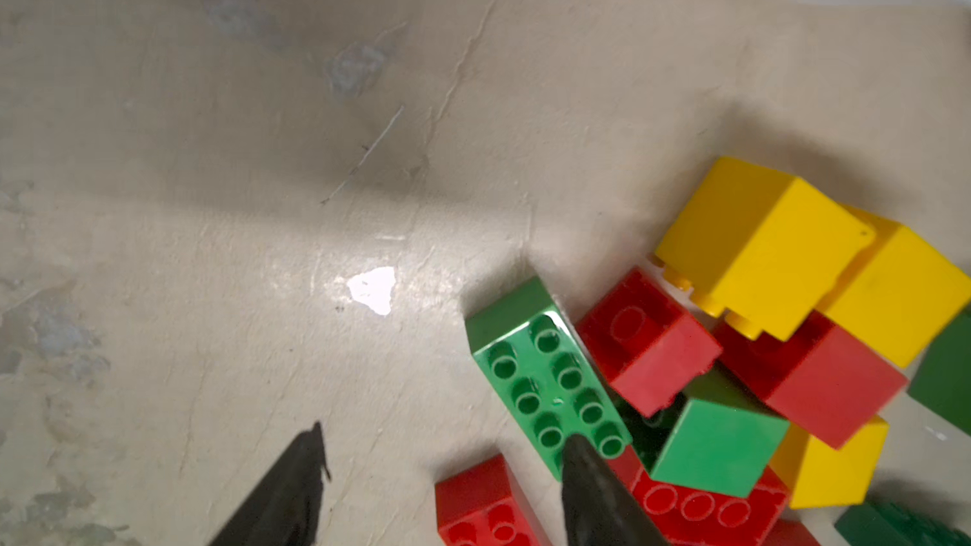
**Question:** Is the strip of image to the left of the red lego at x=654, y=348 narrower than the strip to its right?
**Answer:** No

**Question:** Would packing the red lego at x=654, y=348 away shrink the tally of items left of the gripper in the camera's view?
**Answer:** No

